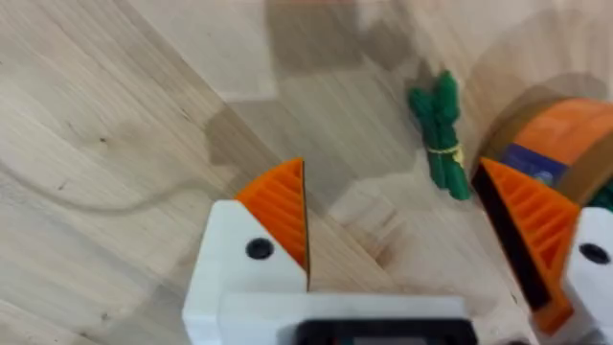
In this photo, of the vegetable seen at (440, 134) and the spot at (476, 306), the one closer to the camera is the vegetable seen at (440, 134).
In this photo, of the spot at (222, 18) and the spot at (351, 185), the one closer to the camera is the spot at (222, 18).
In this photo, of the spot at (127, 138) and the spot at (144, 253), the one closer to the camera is the spot at (127, 138).
